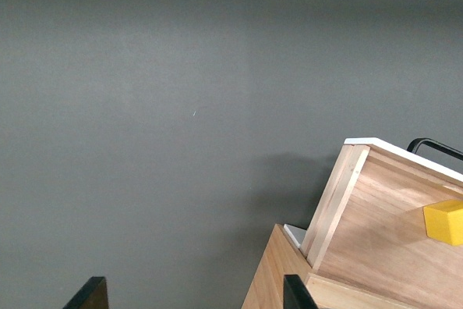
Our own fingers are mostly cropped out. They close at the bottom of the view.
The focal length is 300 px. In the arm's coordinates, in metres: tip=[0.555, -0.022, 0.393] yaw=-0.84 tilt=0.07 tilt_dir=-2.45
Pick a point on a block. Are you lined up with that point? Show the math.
Block: at (443, 222)
Where the gripper would land: (211, 181)
Offset right in the image ≈ 0.332 m
Offset up in the image ≈ -0.044 m
Image right, in the arm's axes = (cos(yaw), sin(yaw)) = (cos(-0.84), sin(-0.84)) = (0.667, -0.745)
Image up, in the arm's axes = (-sin(yaw), cos(yaw)) = (0.745, 0.667)
Move = offset right × image right + offset up × image up = 0.332 × (0.667, -0.745) + (-0.044) × (0.745, 0.667) = (0.189, -0.277) m
Target = tip + move = (0.555, -0.022) + (0.189, -0.277) = (0.744, -0.299) m
Length of the move = √(0.189² + (-0.277)²) = 0.335 m
Lined up (within 0.02 m)? 0.335 ≥ 0.02, so no
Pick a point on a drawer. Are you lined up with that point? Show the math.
Drawer: at (377, 239)
Where the gripper would land: (211, 181)
Offset right in the image ≈ 0.258 m
Offset up in the image ≈ -0.079 m
Image right, in the arm's axes = (cos(yaw), sin(yaw)) = (cos(-0.84), sin(-0.84)) = (0.667, -0.745)
Image up, in the arm's axes = (-sin(yaw), cos(yaw)) = (0.745, 0.667)
Move = offset right × image right + offset up × image up = 0.258 × (0.667, -0.745) + (-0.079) × (0.745, 0.667) = (0.113, -0.245) m
Target = tip + move = (0.555, -0.022) + (0.113, -0.245) = (0.668, -0.267) m
Length of the move = √(0.113² + (-0.245)²) = 0.270 m
Lined up (within 0.02 m)? 0.270 ≥ 0.02, so no
